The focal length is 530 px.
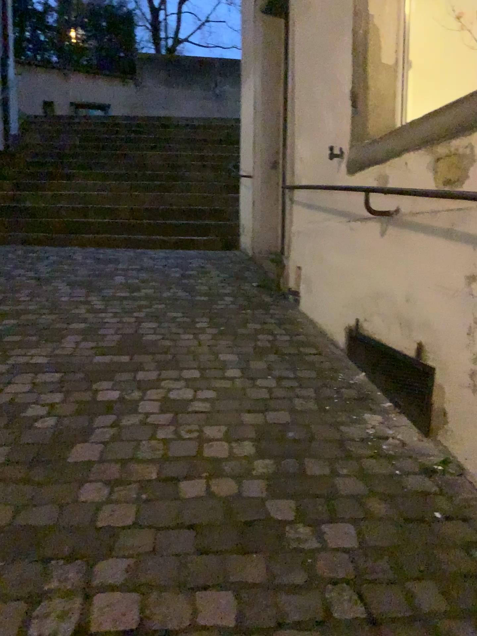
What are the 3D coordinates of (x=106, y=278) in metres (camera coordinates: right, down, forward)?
(-1.04, -0.26, 4.18)

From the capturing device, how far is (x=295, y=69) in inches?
129

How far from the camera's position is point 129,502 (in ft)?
4.67

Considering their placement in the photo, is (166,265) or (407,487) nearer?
(407,487)

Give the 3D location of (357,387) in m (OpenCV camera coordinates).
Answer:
(0.51, 0.32, 2.22)

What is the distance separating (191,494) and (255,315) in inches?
73.7

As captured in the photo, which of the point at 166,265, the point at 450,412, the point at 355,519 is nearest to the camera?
the point at 355,519

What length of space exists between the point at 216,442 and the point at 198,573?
595mm

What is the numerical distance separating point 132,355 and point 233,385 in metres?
0.59

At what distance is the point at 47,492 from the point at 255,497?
0.58 m

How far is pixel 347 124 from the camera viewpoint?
277 centimetres

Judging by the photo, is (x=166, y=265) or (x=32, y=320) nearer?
(x=32, y=320)

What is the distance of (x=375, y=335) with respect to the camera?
2289 mm

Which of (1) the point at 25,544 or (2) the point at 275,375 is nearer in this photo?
(1) the point at 25,544

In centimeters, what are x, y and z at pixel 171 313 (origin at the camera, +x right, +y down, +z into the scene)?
(-41, 1, 325)

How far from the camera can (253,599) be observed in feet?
3.65

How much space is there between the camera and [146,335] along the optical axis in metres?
2.81

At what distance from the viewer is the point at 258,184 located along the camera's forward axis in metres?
4.96

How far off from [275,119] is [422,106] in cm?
238

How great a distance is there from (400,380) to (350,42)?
1651 millimetres

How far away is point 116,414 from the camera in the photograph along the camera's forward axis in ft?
6.28

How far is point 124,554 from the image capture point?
123 cm

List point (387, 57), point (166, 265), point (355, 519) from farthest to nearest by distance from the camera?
point (166, 265)
point (387, 57)
point (355, 519)
